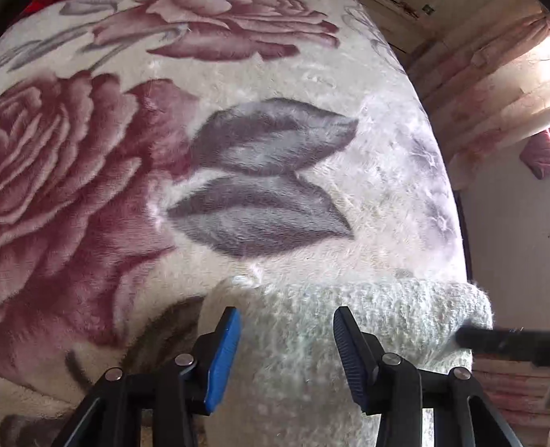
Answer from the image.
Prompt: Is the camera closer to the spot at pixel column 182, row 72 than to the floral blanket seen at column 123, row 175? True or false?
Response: false

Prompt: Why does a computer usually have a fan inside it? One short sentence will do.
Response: A fan moves hot air away from the parts so they don't overheat.

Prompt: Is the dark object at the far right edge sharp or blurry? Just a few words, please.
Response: Blurry and out of focus

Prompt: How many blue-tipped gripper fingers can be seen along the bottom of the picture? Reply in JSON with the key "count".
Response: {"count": 2}

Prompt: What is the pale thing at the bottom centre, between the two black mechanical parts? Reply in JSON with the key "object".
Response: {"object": "fluffy white fabric"}

